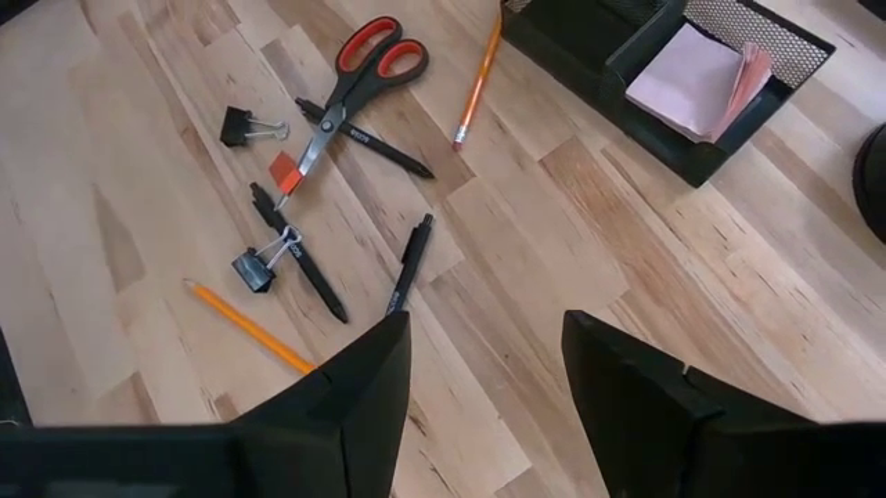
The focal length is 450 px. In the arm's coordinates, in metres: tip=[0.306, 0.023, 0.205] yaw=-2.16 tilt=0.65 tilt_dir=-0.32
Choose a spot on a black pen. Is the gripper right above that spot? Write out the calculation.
Black pen: at (409, 262)
Going straight down, the gripper lands at: (528, 357)
Gap right in the image ≈ -0.084 m
Gap up in the image ≈ 0.069 m
Image right, in the arm's axes = (cos(yaw), sin(yaw)) = (cos(-2.16), sin(-2.16)) = (-0.556, -0.831)
Image up, in the arm's axes = (-sin(yaw), cos(yaw)) = (0.831, -0.556)
Move = gap right · image right + gap up · image up = -0.084 · (-0.556, -0.831) + 0.069 · (0.831, -0.556) = (0.104, 0.031) m
Goal = tip + move = (0.306, 0.023) + (0.104, 0.031) = (0.410, 0.054) m
Length of the move = √(0.104² + 0.031²) = 0.109 m
Lined up (within 0.02 m)? 0.109 ≥ 0.02, so no
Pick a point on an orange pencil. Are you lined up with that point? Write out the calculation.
Orange pencil: at (249, 325)
Going straight down, the gripper lands at: (528, 357)
Gap right in the image ≈ -0.209 m
Gap up in the image ≈ 0.023 m
Image right, in the arm's axes = (cos(yaw), sin(yaw)) = (cos(-2.16), sin(-2.16)) = (-0.556, -0.831)
Image up, in the arm's axes = (-sin(yaw), cos(yaw)) = (0.831, -0.556)
Move = gap right · image right + gap up · image up = -0.209 · (-0.556, -0.831) + 0.023 · (0.831, -0.556) = (0.135, 0.161) m
Goal = tip + move = (0.306, 0.023) + (0.135, 0.161) = (0.441, 0.184) m
Length of the move = √(0.135² + 0.161²) = 0.210 m
Lined up (within 0.02 m)? 0.210 ≥ 0.02, so no
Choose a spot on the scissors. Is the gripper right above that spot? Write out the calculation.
Scissors: at (357, 76)
Going straight down, the gripper lands at: (528, 357)
Gap right in the image ≈ -0.131 m
Gap up in the image ≈ 0.228 m
Image right, in the arm's axes = (cos(yaw), sin(yaw)) = (cos(-2.16), sin(-2.16)) = (-0.556, -0.831)
Image up, in the arm's axes = (-sin(yaw), cos(yaw)) = (0.831, -0.556)
Move = gap right · image right + gap up · image up = -0.131 · (-0.556, -0.831) + 0.228 · (0.831, -0.556) = (0.262, -0.018) m
Goal = tip + move = (0.306, 0.023) + (0.262, -0.018) = (0.568, 0.005) m
Length of the move = √(0.262² + (-0.018)²) = 0.263 m
Lined up (within 0.02 m)? 0.263 ≥ 0.02, so no
